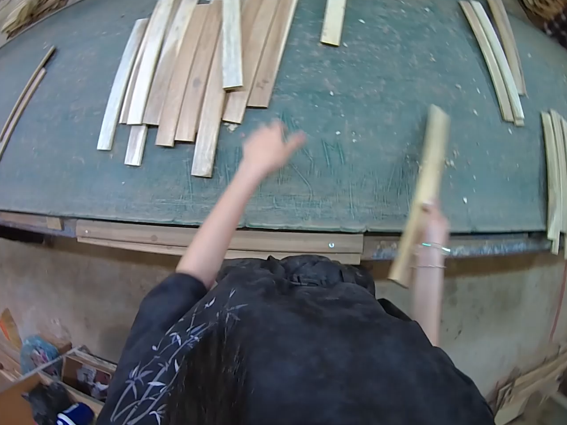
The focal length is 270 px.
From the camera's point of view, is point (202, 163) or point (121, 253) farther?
point (121, 253)

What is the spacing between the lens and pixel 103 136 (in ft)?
1.88

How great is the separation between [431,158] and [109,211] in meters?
0.72

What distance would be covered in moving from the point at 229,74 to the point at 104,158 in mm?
381

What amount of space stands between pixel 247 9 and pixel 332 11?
8.68 inches

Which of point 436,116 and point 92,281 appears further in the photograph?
point 92,281

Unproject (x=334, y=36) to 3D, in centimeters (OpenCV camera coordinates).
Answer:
(13.5, -42.9, 55.7)

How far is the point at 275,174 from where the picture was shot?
56.9 cm

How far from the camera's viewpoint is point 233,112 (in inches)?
22.29

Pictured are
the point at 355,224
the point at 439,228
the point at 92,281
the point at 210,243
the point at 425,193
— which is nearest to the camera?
the point at 210,243

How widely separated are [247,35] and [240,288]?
595mm

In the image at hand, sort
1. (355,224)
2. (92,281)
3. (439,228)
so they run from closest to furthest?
(439,228) < (355,224) < (92,281)

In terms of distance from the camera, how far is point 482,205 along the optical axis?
55.2cm

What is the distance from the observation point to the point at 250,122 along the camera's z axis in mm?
573

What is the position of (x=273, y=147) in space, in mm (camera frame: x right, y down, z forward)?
(-14, -98, 404)

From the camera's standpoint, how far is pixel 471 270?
1293 mm

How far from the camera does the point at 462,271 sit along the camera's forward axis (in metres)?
1.29

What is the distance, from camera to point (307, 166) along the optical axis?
0.57m

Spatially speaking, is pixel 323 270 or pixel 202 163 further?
pixel 202 163

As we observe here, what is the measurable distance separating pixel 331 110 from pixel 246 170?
0.30 metres

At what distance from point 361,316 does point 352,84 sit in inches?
20.96

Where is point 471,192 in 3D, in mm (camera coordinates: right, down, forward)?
(470, -44, 556)

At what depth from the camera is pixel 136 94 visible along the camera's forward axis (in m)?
0.56
